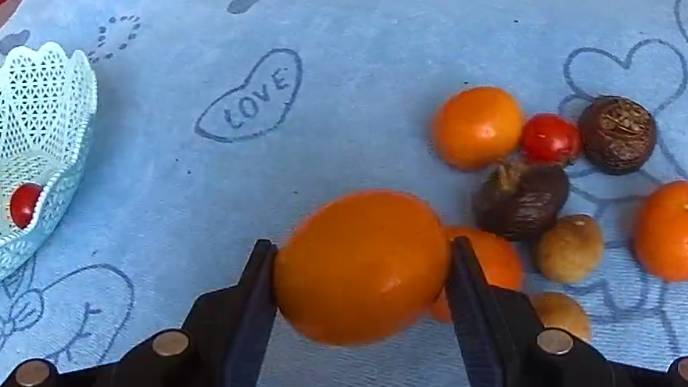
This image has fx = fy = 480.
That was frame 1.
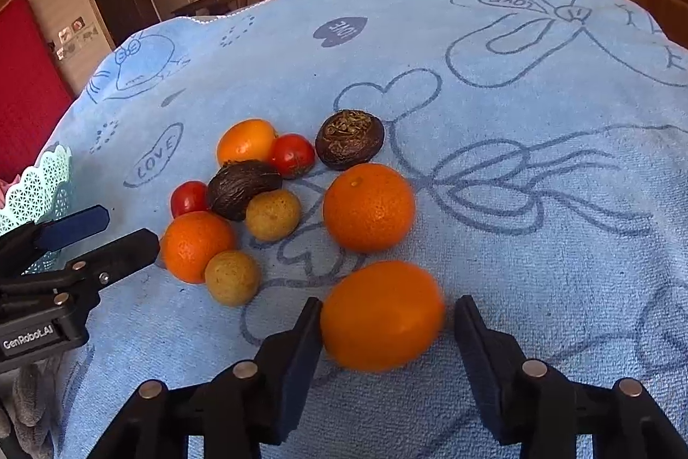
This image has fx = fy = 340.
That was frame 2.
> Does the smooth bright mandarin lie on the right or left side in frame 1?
Right.
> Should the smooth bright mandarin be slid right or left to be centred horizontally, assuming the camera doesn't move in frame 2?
Right.
